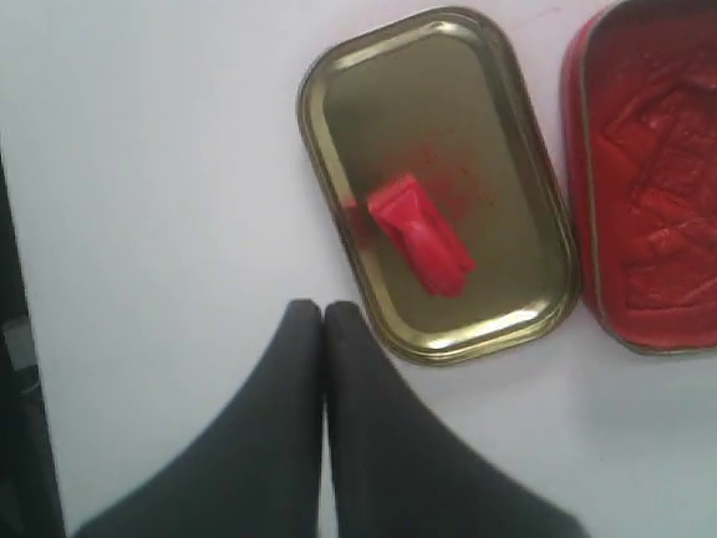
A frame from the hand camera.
1. At what distance from the camera does the upturned gold lid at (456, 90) appear? Report lengths in centimeters. Roughly is fine.
25
2. At what distance from the camera does the red stamp appear? Report lengths in centimeters. Roughly is fine.
25
3. At what distance from the camera does the uncovered ink tin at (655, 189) appear? Report lengths in centimeters. Roughly is fine.
25
4. Give the vertical distance between the gripper's pointing direction and the upturned gold lid in the hand-mounted camera view. Report lengths in centimeters. Roughly is fine. Count down as positive.
-3
5. How far must I translate sideways so my jaws align with the red stamp? Report lengths in centimeters. Roughly is fine. Use signs: + is left.
-4
